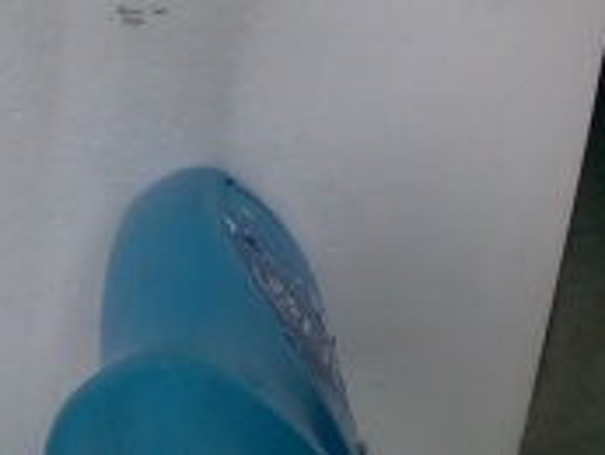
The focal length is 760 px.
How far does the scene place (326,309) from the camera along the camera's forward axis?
0.29 meters

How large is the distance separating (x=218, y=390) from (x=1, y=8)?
0.18m

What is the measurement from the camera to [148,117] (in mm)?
259

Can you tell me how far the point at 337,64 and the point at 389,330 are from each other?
0.10 m

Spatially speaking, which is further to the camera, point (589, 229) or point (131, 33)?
point (589, 229)

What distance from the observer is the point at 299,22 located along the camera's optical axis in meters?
0.26

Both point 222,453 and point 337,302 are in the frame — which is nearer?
point 222,453

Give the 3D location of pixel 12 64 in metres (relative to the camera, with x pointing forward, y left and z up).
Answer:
(0.248, 0.099, 0.055)

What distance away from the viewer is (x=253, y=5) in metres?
0.25

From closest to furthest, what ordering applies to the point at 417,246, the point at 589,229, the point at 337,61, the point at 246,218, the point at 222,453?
1. the point at 222,453
2. the point at 246,218
3. the point at 337,61
4. the point at 417,246
5. the point at 589,229

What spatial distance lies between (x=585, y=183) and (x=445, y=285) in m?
0.17

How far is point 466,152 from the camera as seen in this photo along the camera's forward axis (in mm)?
276

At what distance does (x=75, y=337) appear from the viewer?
0.920ft

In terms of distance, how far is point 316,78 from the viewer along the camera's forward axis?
0.860 feet

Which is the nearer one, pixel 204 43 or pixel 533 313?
pixel 204 43

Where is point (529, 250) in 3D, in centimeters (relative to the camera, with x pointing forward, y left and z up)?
(29.0, -8.3, -0.8)

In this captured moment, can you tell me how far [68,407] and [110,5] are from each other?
0.16 metres

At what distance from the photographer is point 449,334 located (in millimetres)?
296

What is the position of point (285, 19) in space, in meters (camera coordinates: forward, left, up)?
(0.255, 0.006, 0.070)

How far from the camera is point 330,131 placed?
26.8cm

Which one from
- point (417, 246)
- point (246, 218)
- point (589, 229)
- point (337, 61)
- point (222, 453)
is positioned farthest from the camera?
point (589, 229)

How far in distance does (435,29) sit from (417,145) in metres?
0.04

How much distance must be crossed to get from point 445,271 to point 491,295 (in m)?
0.02
